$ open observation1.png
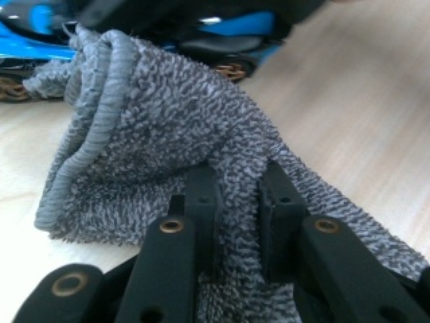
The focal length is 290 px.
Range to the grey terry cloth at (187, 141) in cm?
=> 8.4
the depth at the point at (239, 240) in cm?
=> 8.2
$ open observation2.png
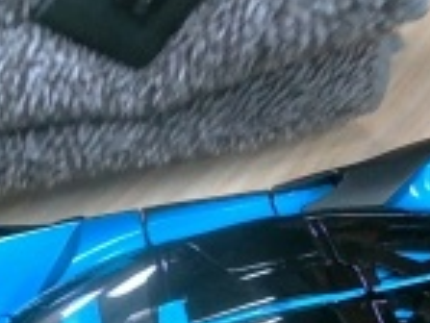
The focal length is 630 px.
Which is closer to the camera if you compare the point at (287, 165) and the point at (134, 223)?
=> point at (134, 223)
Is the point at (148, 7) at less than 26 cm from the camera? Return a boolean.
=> true
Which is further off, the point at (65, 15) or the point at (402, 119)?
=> point at (402, 119)
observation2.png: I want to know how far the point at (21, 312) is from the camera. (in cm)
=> 10.0
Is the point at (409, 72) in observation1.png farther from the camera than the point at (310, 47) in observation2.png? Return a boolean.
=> true
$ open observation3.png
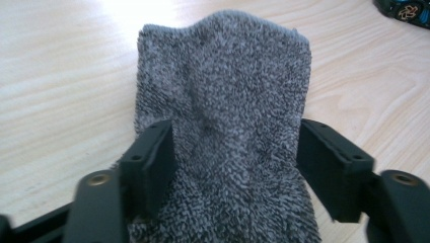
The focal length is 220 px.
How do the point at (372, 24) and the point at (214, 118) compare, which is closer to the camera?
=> point at (214, 118)
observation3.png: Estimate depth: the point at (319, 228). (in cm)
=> 12.1
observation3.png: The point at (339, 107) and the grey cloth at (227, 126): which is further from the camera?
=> point at (339, 107)
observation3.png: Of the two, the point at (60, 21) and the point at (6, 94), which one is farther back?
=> point at (60, 21)
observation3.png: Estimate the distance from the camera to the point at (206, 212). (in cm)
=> 8.4
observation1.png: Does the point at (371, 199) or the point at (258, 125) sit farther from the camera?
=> point at (371, 199)
